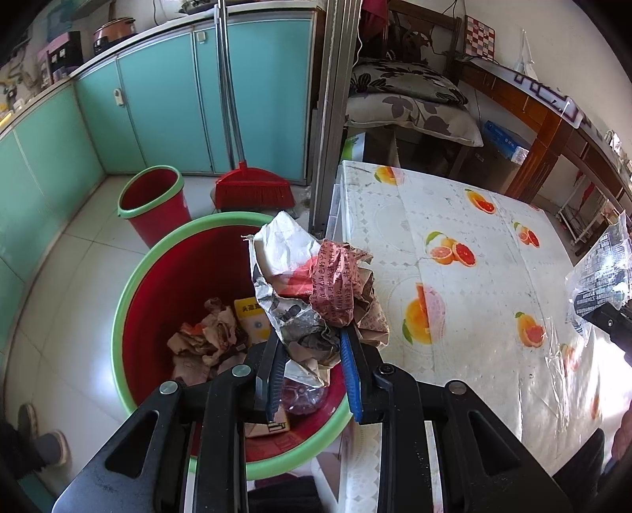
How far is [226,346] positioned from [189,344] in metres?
0.046

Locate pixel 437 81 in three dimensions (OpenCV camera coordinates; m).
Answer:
(0.438, -0.619, 0.585)

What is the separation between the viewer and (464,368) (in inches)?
7.67

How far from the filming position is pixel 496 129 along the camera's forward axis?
0.816 meters

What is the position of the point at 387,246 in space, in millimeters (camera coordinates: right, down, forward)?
(90, -15, 278)

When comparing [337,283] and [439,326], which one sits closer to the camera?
[337,283]

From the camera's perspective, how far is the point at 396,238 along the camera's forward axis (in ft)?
0.935

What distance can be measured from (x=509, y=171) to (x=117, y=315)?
138.1cm

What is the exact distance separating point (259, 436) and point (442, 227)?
14.28 inches

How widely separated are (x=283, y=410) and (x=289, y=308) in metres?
0.206

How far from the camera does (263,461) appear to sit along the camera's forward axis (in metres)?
0.120

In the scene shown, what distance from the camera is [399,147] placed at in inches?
47.84

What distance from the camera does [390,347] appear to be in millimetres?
208

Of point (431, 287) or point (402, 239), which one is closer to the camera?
point (431, 287)

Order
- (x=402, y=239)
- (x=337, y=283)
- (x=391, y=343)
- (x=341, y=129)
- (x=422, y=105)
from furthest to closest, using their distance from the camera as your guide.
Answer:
(x=422, y=105)
(x=341, y=129)
(x=402, y=239)
(x=391, y=343)
(x=337, y=283)

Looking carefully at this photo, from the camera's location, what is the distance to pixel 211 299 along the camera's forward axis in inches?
11.29

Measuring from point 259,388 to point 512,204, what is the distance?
55.9 cm

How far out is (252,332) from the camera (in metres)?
0.309

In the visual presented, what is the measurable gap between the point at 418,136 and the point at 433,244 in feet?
3.868

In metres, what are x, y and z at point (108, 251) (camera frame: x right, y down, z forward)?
(-0.846, -0.031, 0.747)

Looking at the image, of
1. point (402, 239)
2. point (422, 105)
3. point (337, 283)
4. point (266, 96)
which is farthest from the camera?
point (266, 96)

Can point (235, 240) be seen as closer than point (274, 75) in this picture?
Yes

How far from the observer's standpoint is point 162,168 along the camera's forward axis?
0.676 meters
